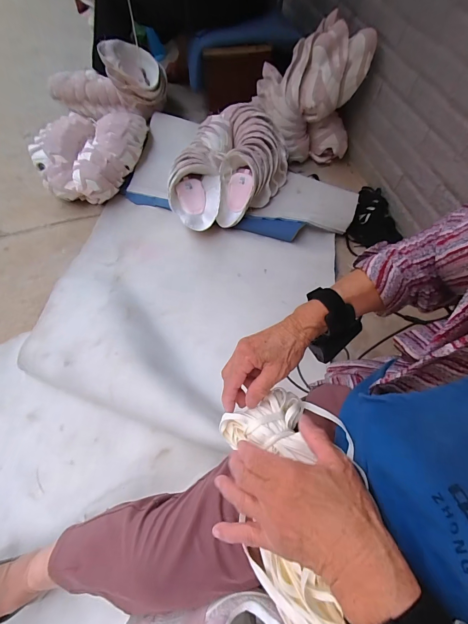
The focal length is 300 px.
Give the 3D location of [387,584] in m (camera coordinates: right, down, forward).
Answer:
(0.100, 0.178, 0.197)

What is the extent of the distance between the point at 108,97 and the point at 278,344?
1.37 m

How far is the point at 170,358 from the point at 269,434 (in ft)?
1.52

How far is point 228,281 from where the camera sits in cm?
90.8

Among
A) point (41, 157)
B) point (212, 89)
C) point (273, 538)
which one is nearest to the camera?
point (273, 538)

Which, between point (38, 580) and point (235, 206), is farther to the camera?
point (235, 206)

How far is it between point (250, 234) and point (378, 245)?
0.64m

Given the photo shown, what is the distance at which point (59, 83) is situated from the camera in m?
1.21

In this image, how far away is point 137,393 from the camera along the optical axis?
25.87 inches

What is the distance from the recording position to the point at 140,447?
68.8 centimetres

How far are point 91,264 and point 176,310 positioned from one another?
326 millimetres

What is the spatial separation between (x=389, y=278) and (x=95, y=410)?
697 millimetres

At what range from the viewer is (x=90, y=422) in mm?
714

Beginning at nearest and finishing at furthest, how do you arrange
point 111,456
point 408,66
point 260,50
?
point 111,456
point 408,66
point 260,50

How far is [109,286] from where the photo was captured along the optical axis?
2.855 ft

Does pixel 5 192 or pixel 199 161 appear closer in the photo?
pixel 199 161

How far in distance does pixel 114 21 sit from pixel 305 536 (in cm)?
174.1

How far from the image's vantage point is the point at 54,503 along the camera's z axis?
24.51 inches

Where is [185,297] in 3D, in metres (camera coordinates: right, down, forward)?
(-0.139, -0.042, 0.872)

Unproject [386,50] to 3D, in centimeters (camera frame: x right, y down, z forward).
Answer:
(44.4, -76.1, 87.9)

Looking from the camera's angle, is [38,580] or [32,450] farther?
[32,450]

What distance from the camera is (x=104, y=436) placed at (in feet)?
2.30

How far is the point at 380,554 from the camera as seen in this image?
20.9 cm
